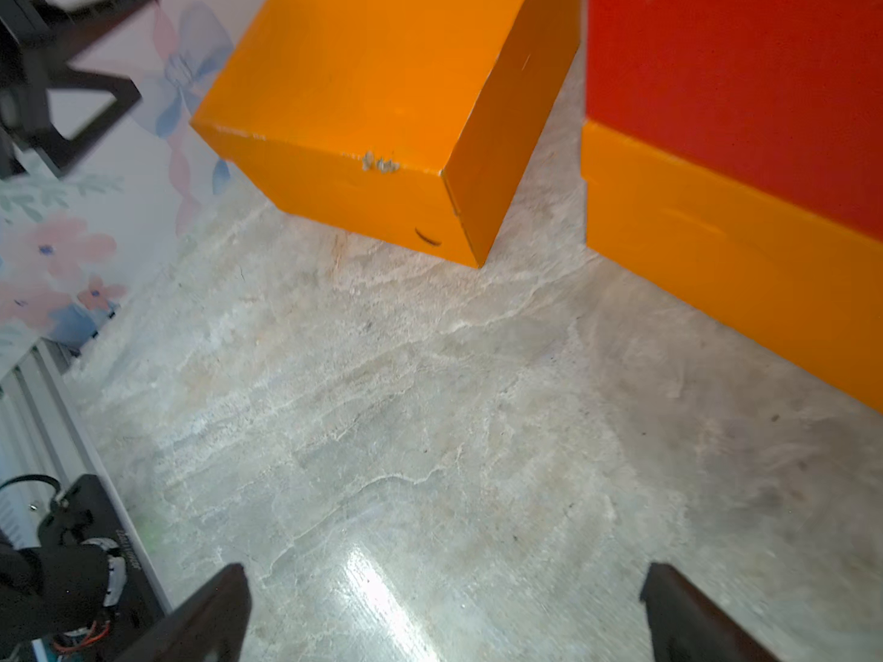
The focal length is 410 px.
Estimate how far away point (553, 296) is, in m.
0.339
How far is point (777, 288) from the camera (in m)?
0.224
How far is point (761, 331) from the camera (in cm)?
26.0
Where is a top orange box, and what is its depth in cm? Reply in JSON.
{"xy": [376, 105], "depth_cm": 30.4}
